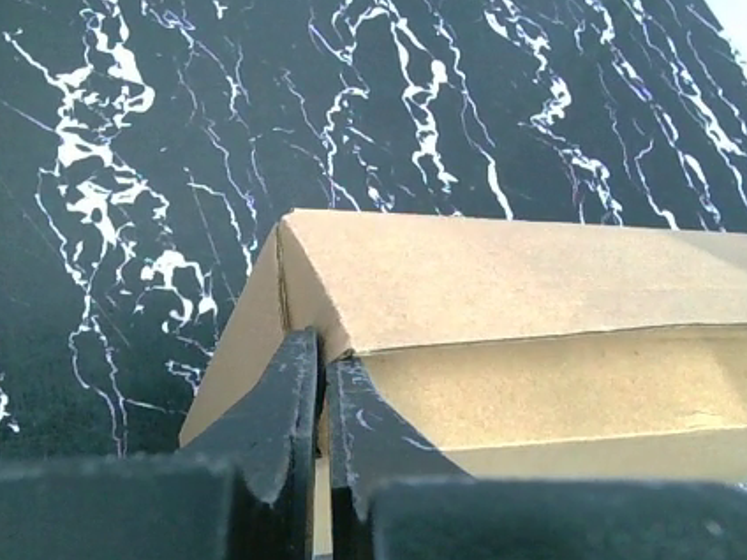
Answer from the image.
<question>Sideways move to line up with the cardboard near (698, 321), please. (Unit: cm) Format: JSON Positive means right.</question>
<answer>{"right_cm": 9.2}</answer>
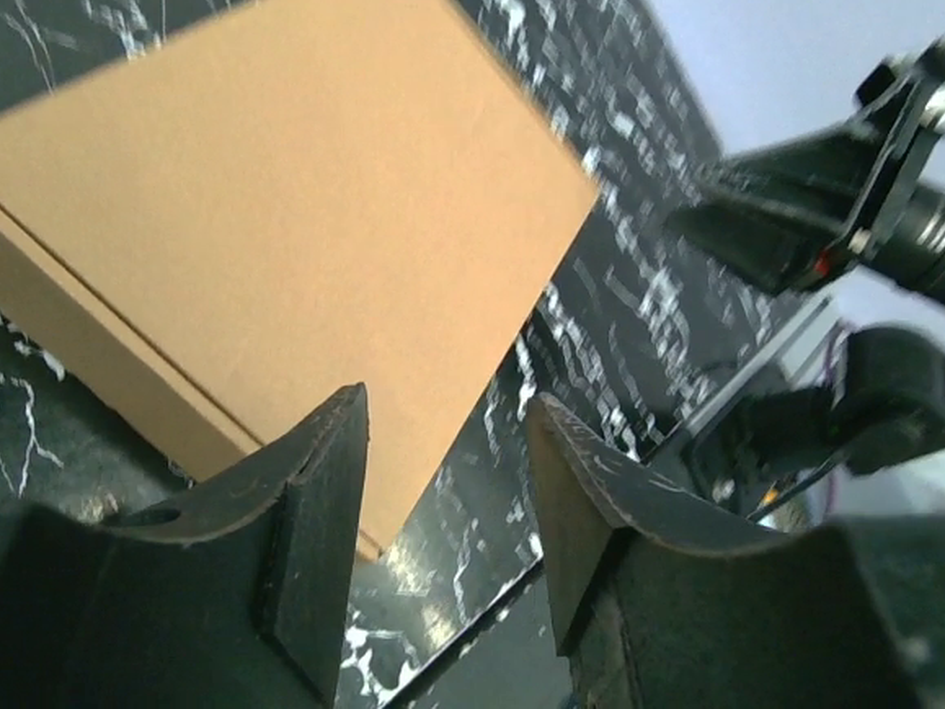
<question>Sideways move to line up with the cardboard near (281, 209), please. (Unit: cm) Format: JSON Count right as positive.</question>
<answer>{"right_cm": -6.4}</answer>
